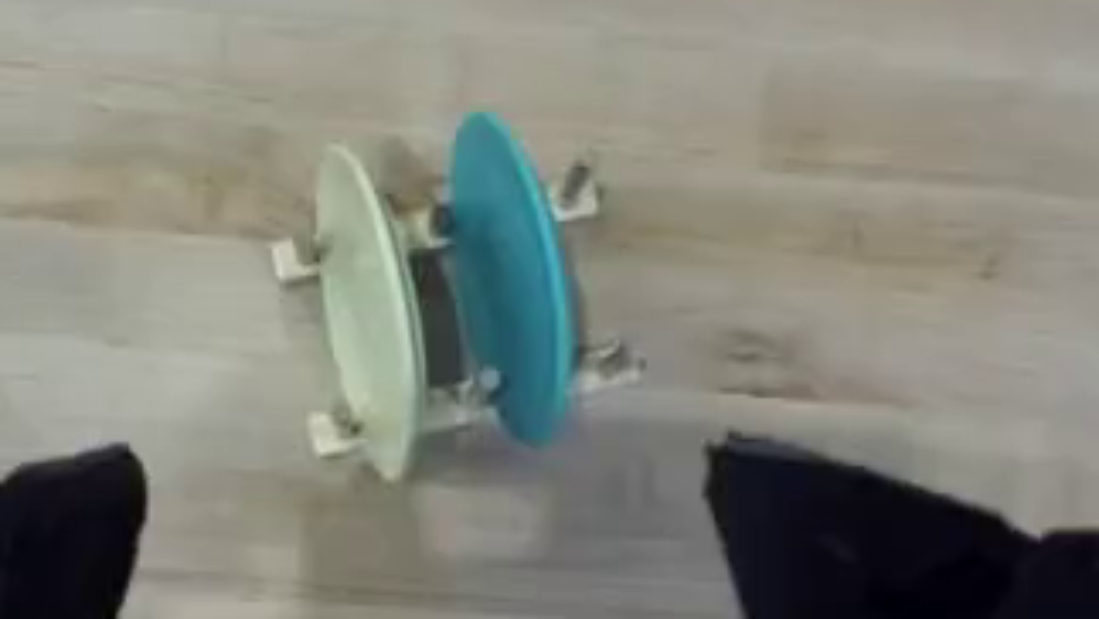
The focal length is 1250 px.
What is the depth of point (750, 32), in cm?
50.4
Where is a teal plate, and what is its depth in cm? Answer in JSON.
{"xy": [512, 280], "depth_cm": 41.1}
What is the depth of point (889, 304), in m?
0.49
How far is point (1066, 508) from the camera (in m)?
0.49
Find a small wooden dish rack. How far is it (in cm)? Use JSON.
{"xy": [301, 260], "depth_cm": 46.9}
